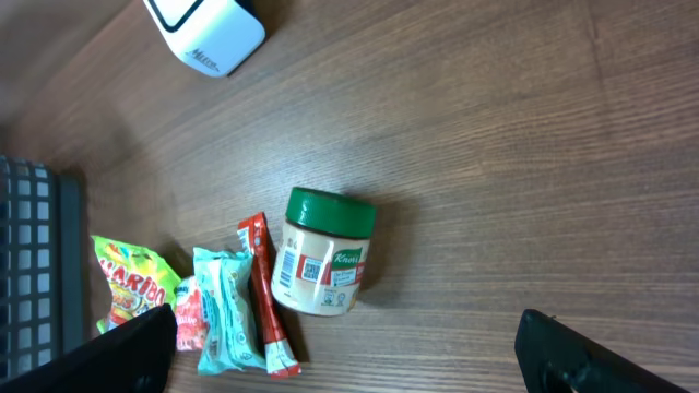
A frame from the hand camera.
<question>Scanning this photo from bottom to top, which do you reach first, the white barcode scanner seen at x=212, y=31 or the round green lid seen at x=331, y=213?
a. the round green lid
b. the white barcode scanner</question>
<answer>a</answer>
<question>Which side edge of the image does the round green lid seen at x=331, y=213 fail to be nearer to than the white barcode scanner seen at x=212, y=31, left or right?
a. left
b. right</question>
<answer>a</answer>
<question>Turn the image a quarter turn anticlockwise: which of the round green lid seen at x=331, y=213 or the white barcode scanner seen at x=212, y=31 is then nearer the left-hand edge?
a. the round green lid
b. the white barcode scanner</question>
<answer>b</answer>
